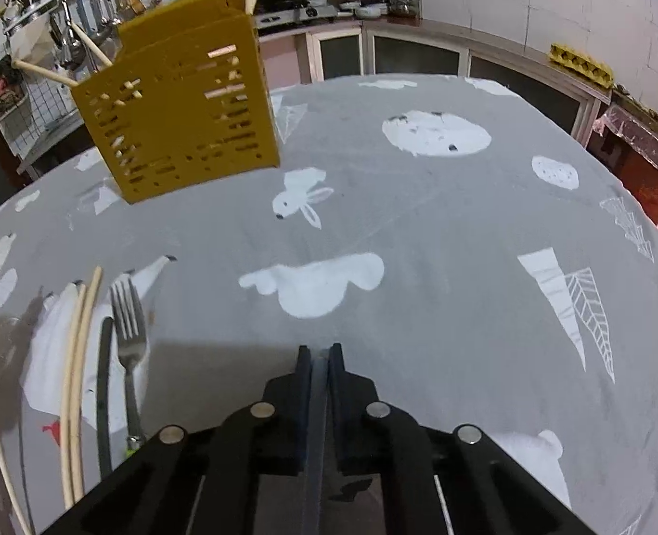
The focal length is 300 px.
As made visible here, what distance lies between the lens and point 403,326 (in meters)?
0.139

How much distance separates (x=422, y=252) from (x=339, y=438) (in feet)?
0.397

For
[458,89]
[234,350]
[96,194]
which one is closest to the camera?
[234,350]

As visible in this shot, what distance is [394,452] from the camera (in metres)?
0.061

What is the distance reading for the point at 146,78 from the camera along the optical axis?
5.89 inches

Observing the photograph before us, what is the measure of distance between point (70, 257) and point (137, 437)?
19.1 cm

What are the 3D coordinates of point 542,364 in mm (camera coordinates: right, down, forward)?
(109, 48, 116)

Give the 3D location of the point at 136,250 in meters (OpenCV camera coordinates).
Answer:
(-0.141, -0.014, 0.186)

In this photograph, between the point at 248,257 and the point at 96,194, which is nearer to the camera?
the point at 248,257

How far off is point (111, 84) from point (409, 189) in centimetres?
23.7

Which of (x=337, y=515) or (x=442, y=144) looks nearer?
(x=337, y=515)

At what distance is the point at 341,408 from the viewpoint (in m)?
0.082

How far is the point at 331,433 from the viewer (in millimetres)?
110

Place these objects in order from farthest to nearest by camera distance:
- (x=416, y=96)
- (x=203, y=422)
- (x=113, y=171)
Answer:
(x=416, y=96) → (x=113, y=171) → (x=203, y=422)

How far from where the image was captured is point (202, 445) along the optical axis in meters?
0.067

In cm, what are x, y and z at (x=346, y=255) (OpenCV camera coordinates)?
(1.0, -0.7, 16.8)

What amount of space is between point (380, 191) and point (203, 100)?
14.6cm

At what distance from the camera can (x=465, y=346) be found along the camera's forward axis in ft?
0.423

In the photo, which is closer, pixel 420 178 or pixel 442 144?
pixel 420 178

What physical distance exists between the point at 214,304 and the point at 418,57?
51.96 inches

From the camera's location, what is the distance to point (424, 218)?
0.182 m

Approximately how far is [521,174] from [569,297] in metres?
0.126

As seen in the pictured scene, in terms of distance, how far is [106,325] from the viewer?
147mm
